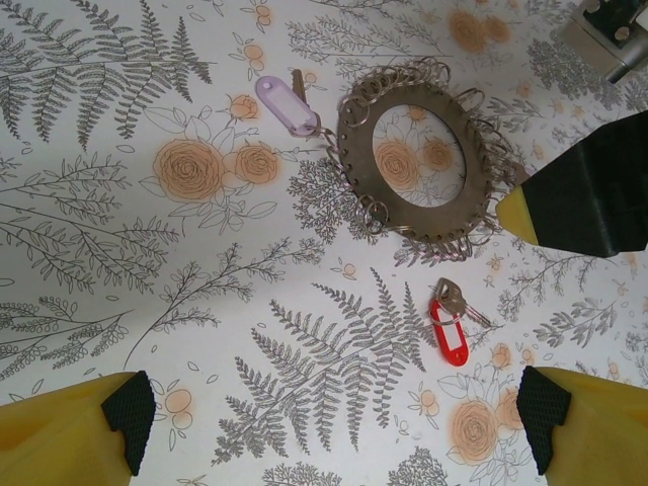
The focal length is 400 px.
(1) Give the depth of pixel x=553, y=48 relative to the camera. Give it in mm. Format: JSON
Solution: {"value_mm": 414}
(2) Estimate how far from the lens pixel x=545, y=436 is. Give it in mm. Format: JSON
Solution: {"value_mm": 84}
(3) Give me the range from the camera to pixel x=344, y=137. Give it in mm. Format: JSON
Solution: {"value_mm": 283}
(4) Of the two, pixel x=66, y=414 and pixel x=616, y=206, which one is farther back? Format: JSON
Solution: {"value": "pixel x=616, y=206"}
